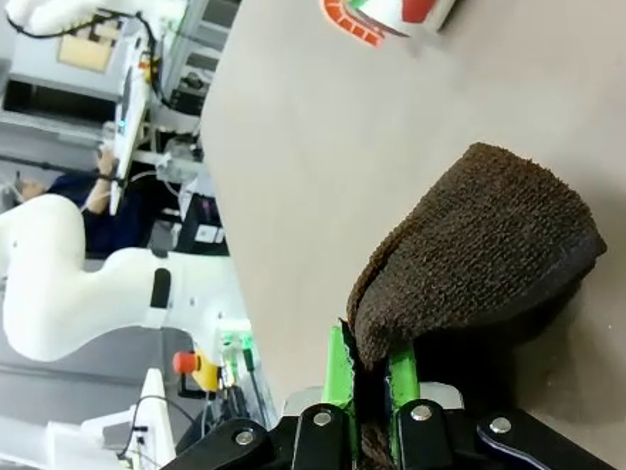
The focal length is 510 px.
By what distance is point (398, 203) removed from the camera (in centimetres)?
32.3

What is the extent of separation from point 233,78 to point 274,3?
0.413ft

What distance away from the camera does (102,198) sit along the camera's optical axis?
2385 mm

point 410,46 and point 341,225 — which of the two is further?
point 341,225

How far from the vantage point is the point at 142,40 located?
2.450 metres

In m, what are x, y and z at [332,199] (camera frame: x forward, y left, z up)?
(0.395, -0.015, 0.027)

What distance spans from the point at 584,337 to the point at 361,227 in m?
0.188

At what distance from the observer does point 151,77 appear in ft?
6.555

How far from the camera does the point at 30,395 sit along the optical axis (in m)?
3.037

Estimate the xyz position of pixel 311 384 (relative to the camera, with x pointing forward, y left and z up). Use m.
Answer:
(0.392, 0.002, -0.115)

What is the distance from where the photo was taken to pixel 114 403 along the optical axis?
337.6cm

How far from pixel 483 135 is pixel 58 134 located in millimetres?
5228

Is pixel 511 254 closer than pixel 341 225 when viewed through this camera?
Yes

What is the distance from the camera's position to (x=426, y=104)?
310mm

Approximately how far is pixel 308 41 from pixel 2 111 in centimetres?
510.6

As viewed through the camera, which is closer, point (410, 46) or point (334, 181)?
point (410, 46)

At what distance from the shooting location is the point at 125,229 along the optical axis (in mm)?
2515

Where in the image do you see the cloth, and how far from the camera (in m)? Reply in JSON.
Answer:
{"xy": [480, 253], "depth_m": 0.119}
